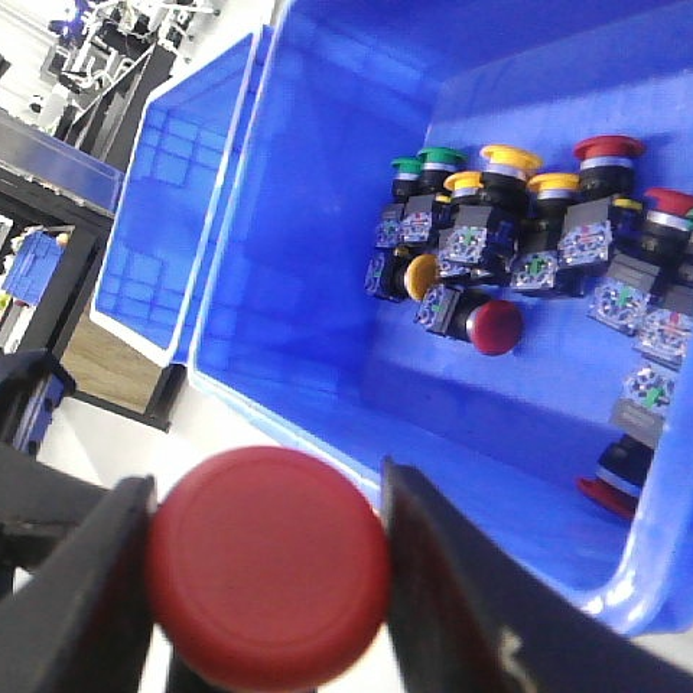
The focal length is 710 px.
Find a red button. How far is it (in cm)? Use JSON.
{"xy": [495, 332], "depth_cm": 47.2}
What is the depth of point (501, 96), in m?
0.552
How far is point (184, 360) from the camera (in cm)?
62.6
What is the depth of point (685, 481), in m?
0.197
